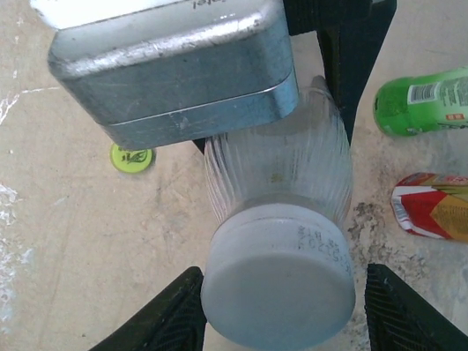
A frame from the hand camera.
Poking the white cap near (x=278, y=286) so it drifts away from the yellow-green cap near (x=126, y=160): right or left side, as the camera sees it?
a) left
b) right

a)

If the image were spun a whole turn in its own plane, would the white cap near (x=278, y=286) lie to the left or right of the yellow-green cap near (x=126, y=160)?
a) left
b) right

b)

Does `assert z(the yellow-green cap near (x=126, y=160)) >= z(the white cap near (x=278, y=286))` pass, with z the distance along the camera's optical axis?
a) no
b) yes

b)

